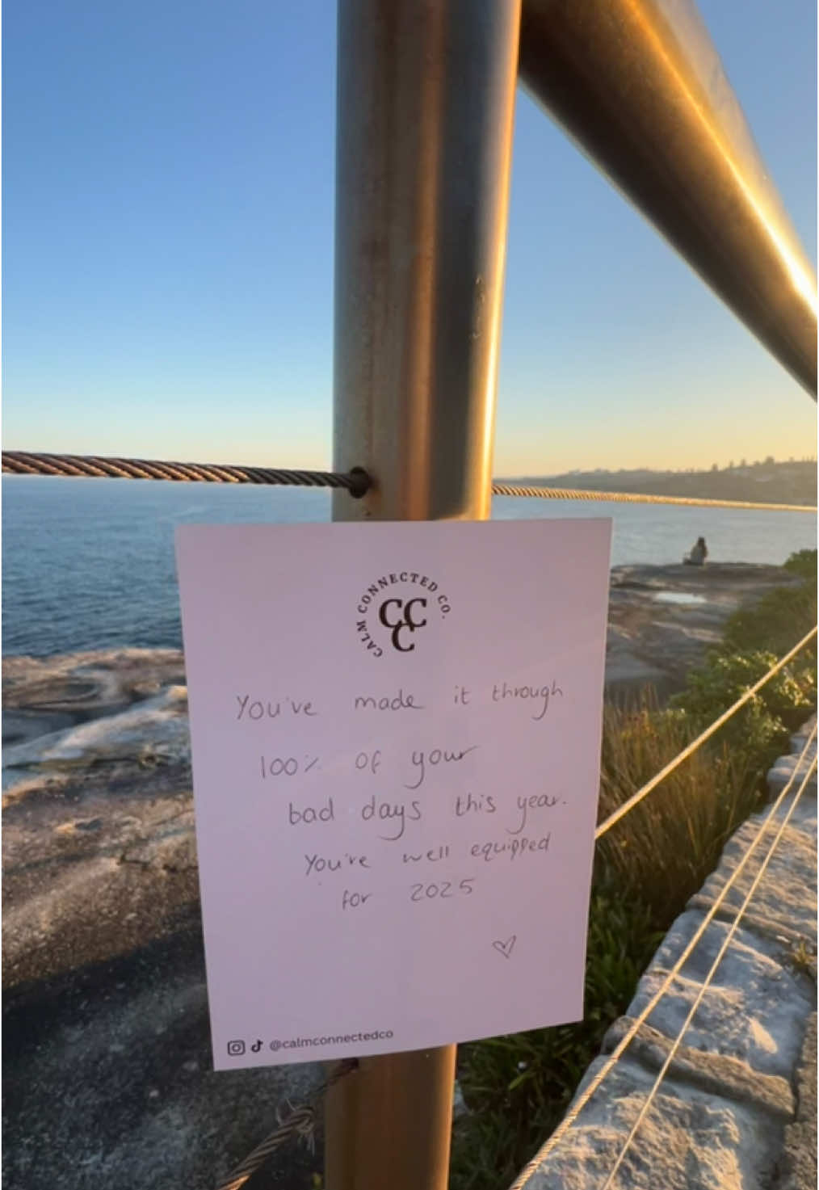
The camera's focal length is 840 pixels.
**Question:** Tell me how far into the scene the spot at pixel (x=536, y=632) sits, measured from the camera. Report lengths in inches.
**Answer:** ~12.6 inches

**Question:** Can you tell how far the pink paper note is from the camera (inches)?
**Answer:** ~12.3 inches

**Question:** How far back from the lens is the spot at pixel (x=463, y=628) (inches)?
**Answer:** ~12.1 inches

**Question:** Tell me how far into the scene the spot at pixel (x=379, y=160) sits, measured from the camera. Report lengths in inches.
**Answer:** ~10.7 inches

